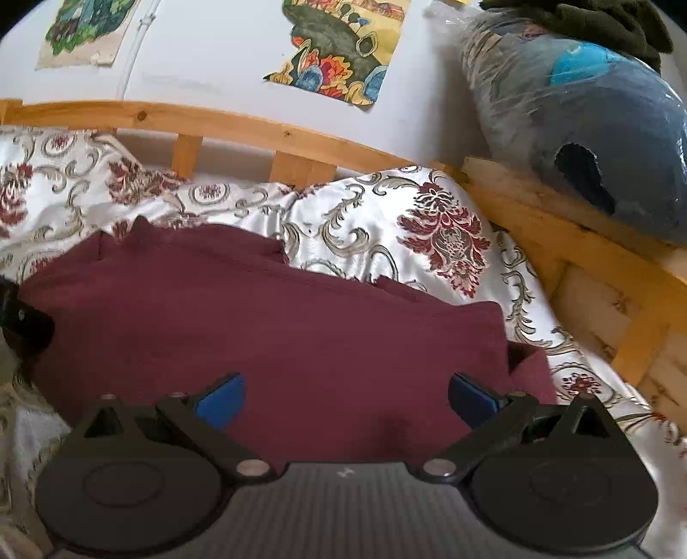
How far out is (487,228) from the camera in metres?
0.471

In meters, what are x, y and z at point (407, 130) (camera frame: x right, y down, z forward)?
(0.132, -0.370, 0.627)

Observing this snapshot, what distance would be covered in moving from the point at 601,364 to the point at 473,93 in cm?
52.2

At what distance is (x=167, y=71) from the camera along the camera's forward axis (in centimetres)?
43.8

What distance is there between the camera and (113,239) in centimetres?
27.6

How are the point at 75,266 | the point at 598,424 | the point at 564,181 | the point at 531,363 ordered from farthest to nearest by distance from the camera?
the point at 564,181 > the point at 75,266 > the point at 531,363 > the point at 598,424

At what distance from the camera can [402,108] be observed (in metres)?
0.602

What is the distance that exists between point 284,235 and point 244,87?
1.229 feet

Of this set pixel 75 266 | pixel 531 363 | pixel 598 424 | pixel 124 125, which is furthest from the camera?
pixel 124 125

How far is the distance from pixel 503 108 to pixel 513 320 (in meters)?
0.344

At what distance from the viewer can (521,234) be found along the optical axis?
1.470 feet

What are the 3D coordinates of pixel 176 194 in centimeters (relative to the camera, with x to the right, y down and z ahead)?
(-26.2, -15.9, 41.8)

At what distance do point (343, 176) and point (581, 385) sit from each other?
523 mm

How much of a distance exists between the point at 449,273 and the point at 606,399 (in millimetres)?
247

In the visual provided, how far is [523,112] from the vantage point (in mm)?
368

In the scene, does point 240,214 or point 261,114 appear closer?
point 240,214

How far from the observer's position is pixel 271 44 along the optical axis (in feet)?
1.555

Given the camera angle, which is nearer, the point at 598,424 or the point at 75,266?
the point at 598,424

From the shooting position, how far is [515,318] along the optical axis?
1.178ft

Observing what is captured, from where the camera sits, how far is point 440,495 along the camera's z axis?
4.8 centimetres

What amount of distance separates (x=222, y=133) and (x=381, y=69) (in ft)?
1.182

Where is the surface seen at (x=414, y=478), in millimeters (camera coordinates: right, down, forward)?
(13, 35, 54)

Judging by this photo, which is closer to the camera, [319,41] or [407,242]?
[407,242]
